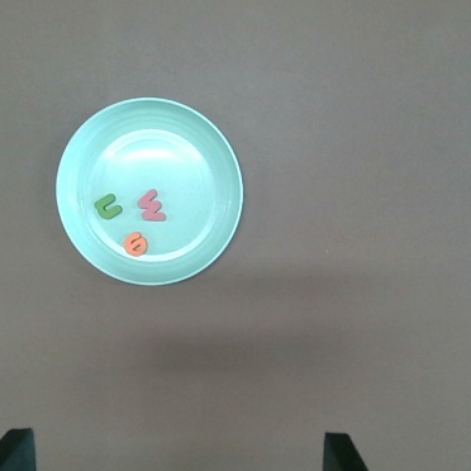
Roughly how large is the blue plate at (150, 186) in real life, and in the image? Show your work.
Actual size: about 19.8 cm
Opposite edges: (56, 191), (242, 191)
Size in pixels = 242 - 56 = 186 px
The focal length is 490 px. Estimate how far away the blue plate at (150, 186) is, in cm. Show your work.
Distance = focal length * actual size / size in pixels = 490 * 19.8 / 186 = 52.2 cm
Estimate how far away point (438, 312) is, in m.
0.571
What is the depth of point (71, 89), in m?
0.528
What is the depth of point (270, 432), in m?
0.591
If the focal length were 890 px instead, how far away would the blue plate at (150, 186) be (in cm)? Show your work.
Distance = focal length * actual size / size in pixels = 890 * 19.8 / 186 = 94.7 cm
